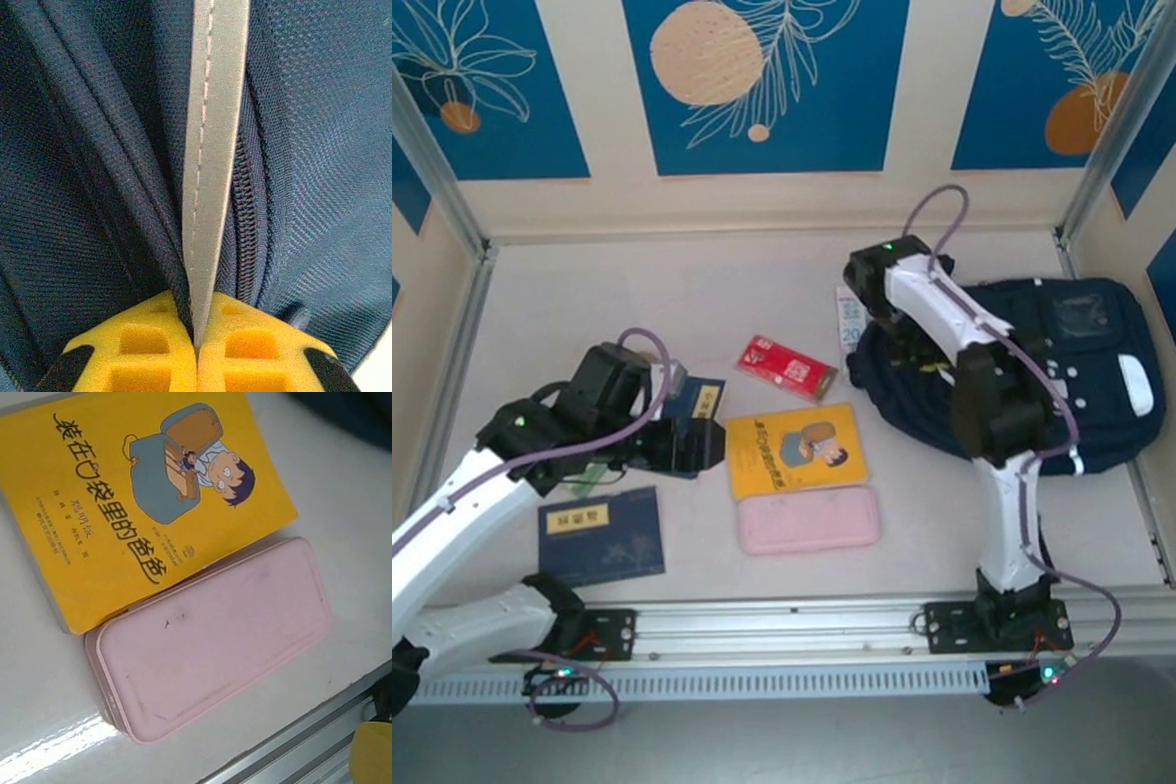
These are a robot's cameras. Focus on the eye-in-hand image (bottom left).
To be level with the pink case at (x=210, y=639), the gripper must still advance 0.189 m.
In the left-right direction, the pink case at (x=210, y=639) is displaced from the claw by 0.040 m right.
